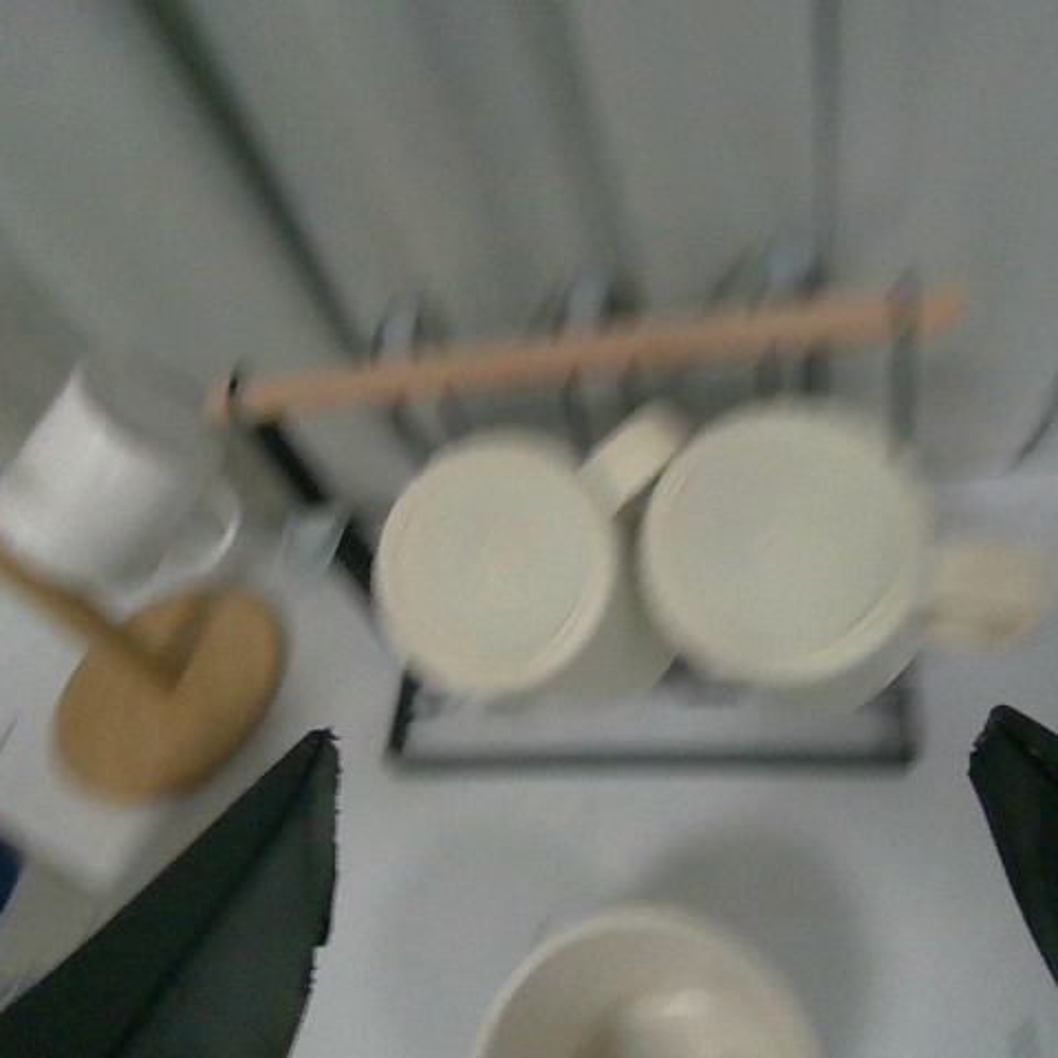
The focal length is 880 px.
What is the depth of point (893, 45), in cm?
24.5
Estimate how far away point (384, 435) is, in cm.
39.3
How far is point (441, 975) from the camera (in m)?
0.32
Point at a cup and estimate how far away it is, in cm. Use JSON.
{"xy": [505, 563], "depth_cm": 23.1}
